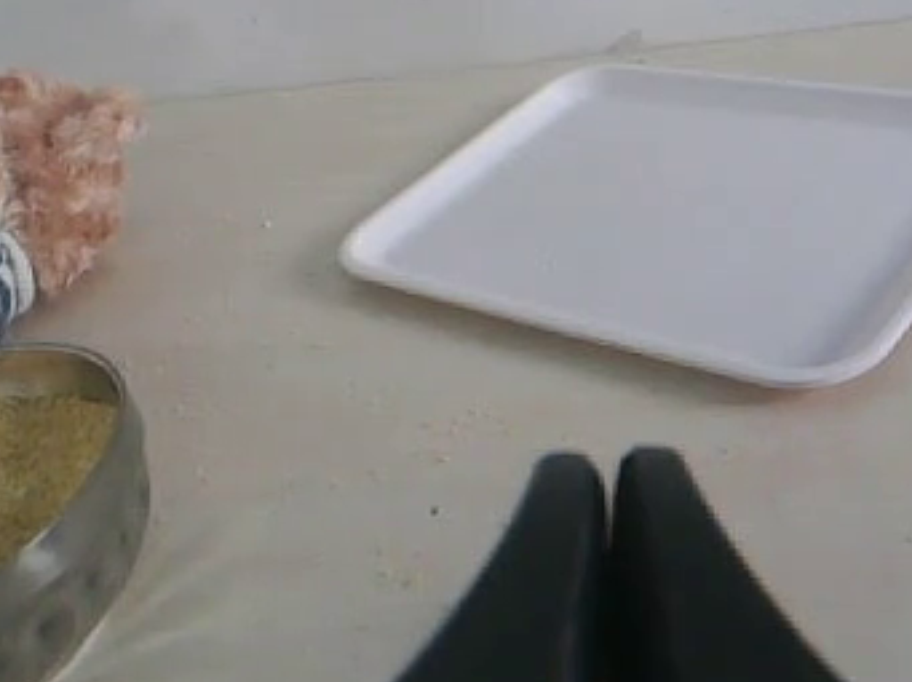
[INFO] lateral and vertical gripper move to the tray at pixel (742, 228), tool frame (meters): 0.06 right and 0.13 down
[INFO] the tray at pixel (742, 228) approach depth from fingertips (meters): 0.39
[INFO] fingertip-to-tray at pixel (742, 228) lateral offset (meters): 0.06 right
